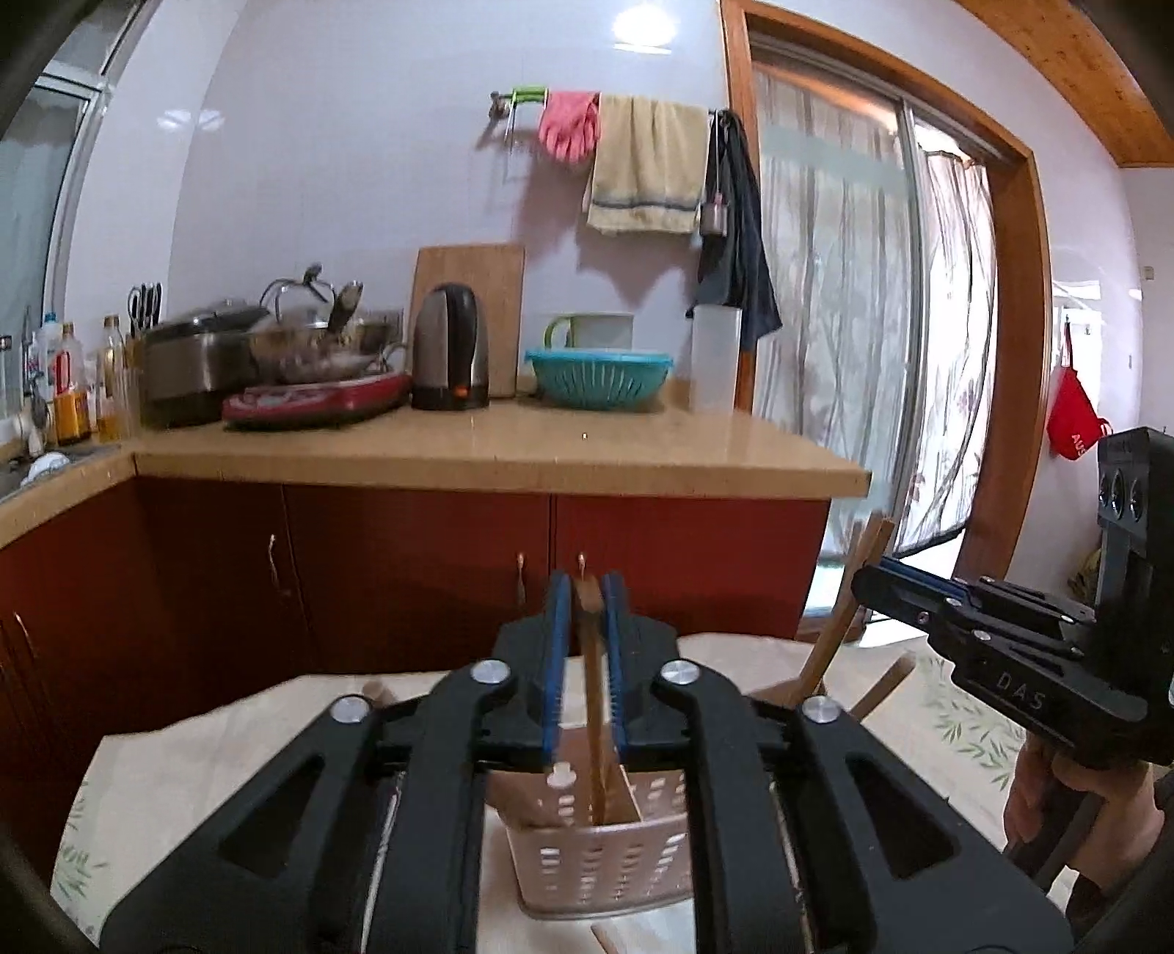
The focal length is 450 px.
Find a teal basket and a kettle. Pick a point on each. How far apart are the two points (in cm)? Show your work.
Teal basket: pixel (585, 379), depth ≈ 77.4 cm
Kettle: pixel (450, 339), depth ≈ 71.9 cm
Gap in the image plane ≈ 23.7 cm
Depth gap = 77.4 - 71.9 = 5.5 cm
Distance = sqrt(gap in the image plane^2 + depth gap^2) = sqrt(23.7^2 + 5.5^2) = 24.3 cm
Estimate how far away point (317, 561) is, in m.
0.523
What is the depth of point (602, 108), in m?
0.759
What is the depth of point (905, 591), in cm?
14.2
